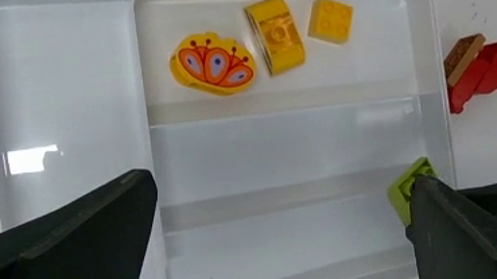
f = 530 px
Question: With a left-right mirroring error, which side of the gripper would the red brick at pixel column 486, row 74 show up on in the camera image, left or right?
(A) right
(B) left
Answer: B

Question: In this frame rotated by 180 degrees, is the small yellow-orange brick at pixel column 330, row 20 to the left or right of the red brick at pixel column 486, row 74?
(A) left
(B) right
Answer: B

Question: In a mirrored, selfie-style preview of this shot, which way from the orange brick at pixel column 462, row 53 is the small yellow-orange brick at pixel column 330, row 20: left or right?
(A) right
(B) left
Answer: A

